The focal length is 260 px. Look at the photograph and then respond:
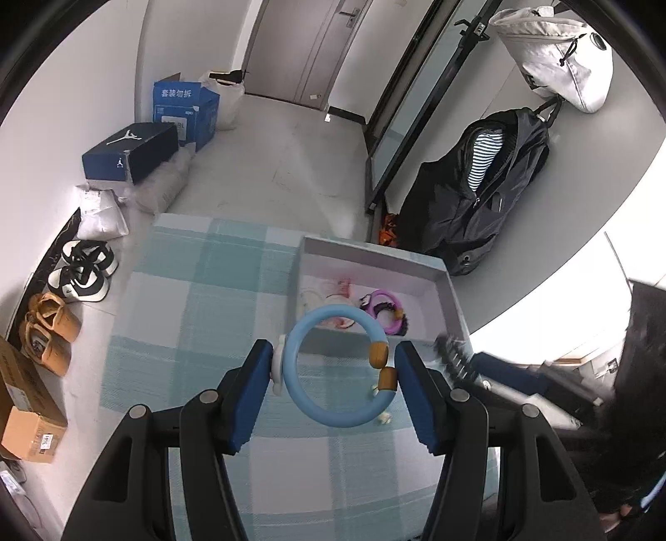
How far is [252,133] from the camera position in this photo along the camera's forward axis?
4.309 feet

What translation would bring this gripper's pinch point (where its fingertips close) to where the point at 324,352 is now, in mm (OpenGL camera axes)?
(-7, -32, -114)

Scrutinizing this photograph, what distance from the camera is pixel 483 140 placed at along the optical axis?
33.7 centimetres

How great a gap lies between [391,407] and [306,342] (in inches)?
4.59

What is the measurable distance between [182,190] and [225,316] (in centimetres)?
90.7

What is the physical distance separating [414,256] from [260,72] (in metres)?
2.33

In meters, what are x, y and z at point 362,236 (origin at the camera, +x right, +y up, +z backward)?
(0.125, 0.202, -1.068)

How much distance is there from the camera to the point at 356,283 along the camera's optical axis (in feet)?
1.01

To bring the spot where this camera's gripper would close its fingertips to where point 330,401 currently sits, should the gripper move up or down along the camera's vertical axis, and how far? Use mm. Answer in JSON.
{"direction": "down", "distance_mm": 78}

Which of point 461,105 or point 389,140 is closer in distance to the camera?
point 461,105

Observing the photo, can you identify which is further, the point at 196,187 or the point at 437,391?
the point at 196,187

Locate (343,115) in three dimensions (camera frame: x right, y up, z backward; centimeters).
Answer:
(9.9, 153.8, -198.1)

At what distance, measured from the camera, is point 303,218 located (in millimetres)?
1012

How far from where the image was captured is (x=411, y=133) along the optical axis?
809mm

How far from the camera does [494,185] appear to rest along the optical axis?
1.285 feet

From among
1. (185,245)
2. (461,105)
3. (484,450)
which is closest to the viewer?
(484,450)

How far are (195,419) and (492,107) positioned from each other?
2.838 feet

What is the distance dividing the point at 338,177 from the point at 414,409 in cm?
135.7

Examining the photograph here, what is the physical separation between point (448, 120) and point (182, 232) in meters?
0.90

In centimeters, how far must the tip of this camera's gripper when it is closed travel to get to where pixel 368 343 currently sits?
10.1

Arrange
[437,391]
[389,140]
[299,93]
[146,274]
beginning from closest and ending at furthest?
1. [437,391]
2. [146,274]
3. [389,140]
4. [299,93]

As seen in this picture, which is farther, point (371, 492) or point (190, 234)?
point (190, 234)

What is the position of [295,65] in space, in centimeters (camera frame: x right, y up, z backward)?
(-32.3, 188.0, -159.5)

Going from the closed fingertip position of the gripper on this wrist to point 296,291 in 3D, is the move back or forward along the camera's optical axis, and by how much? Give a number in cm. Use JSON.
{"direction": "forward", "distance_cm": 9.2}

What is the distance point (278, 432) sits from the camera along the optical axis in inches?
7.69

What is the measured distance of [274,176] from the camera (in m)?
1.12

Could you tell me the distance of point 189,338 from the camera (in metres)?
0.21
